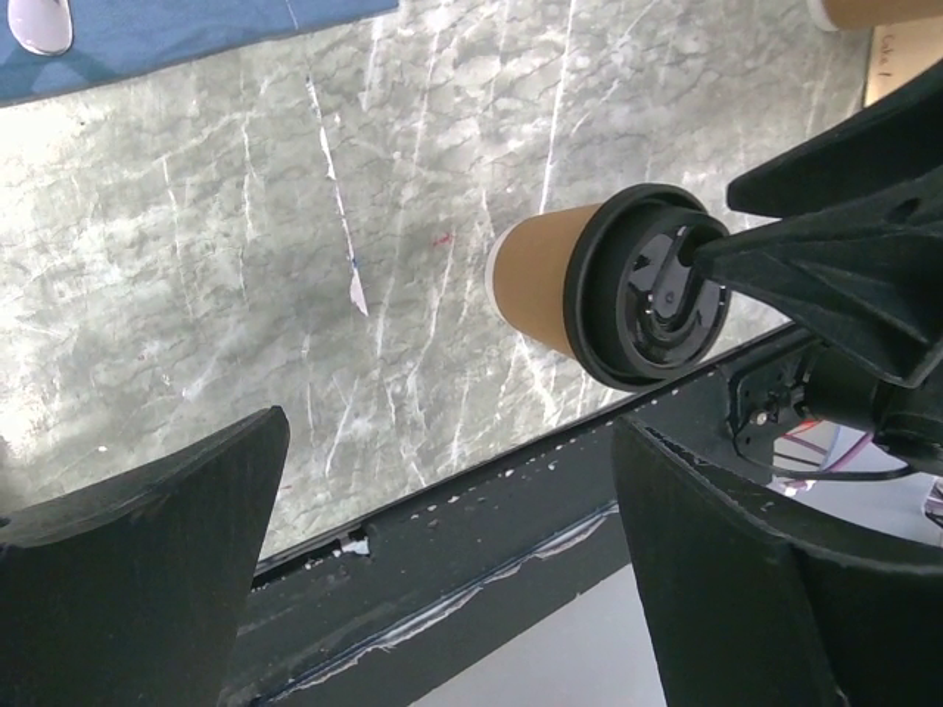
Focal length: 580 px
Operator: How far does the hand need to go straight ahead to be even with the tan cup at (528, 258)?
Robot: approximately 12.8 cm
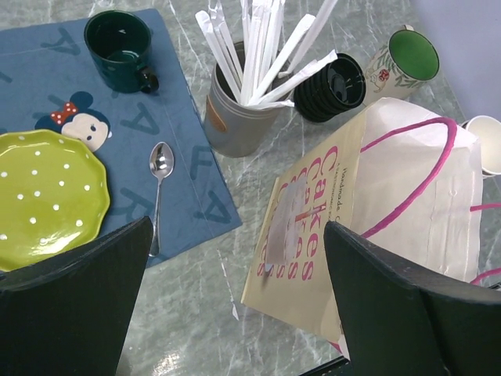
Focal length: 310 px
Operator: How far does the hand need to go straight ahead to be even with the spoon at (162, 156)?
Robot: approximately 25.3 cm
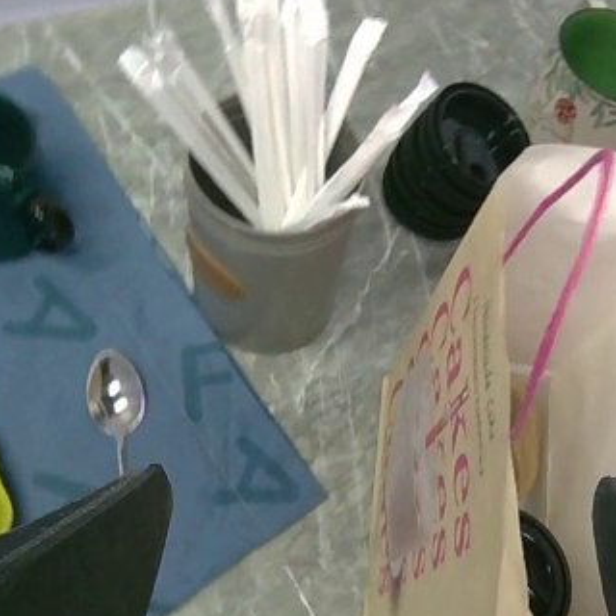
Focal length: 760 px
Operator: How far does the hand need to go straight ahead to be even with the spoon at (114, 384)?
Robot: approximately 24.5 cm
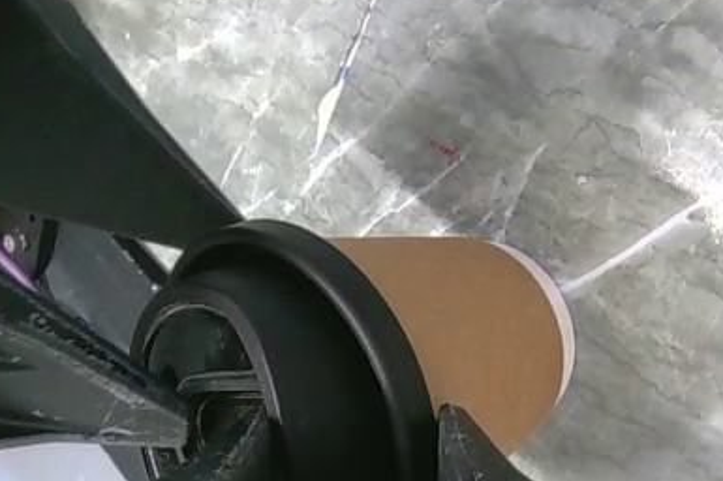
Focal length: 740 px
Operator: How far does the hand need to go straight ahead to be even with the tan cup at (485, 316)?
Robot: approximately 3.3 cm
